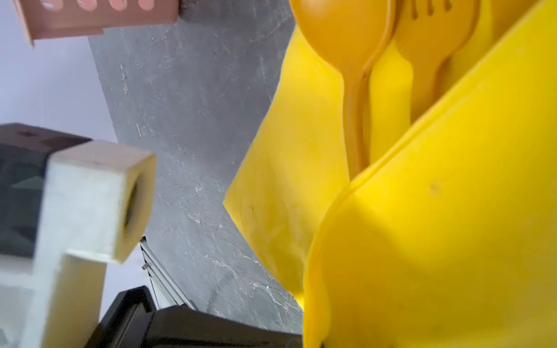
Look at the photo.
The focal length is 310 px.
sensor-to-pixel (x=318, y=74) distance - 12 cm.
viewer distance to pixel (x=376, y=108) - 10 cm.
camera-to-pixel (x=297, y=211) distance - 16 cm.
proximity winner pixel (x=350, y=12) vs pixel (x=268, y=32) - Pixel (x=350, y=12).
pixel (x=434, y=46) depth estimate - 8 cm.
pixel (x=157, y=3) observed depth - 20 cm.
